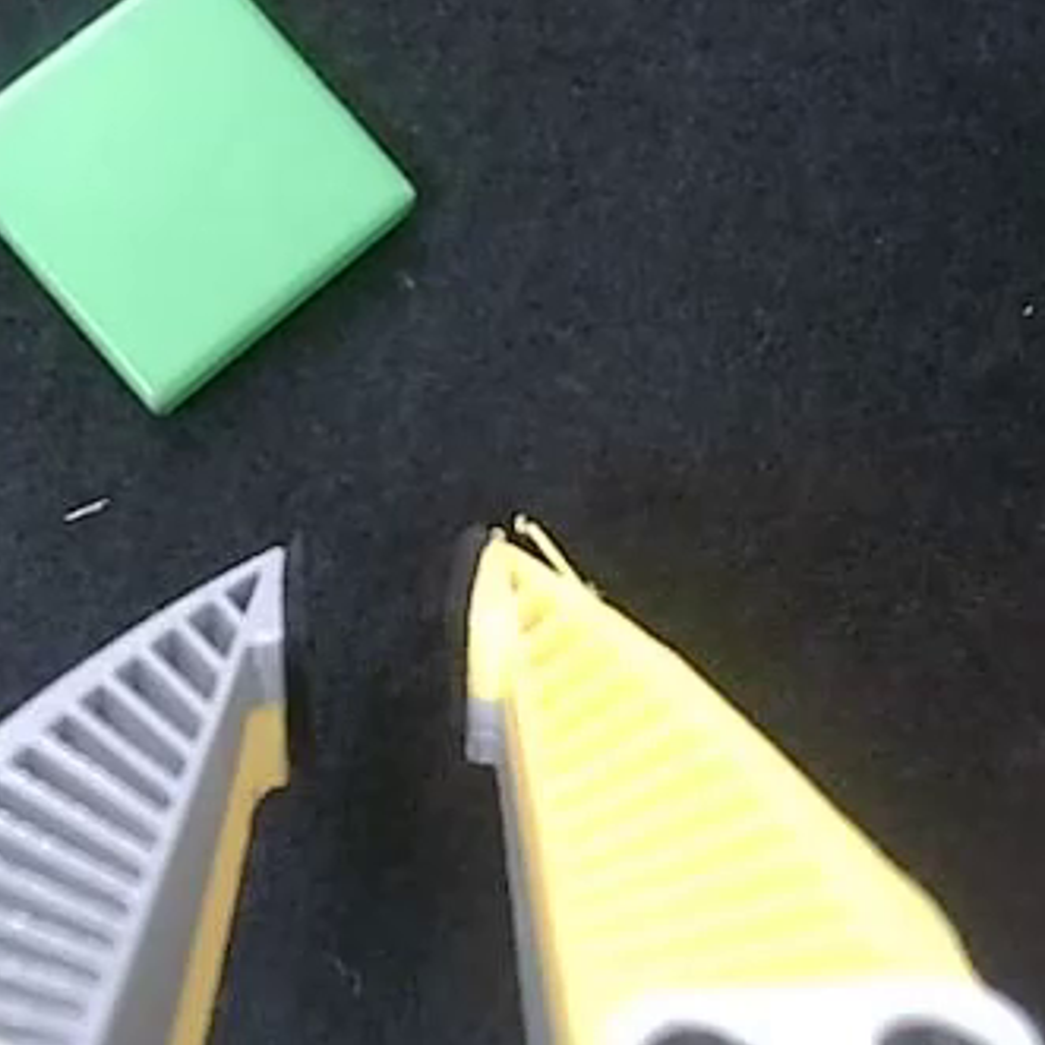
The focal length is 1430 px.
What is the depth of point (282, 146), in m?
0.141
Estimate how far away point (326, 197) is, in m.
0.140
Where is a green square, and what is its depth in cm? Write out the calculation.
Location: (172, 175)
Edge pixels: (63, 43), (291, 309)
Span in the image = √((291 - 63)² + (309 - 43)²) = 350 px
True span ≈ 3.4 cm
Distance = focal length · true span / span in the image = 1430 · 3.4 / 350 = 13.9 cm
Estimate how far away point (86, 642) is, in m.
0.141
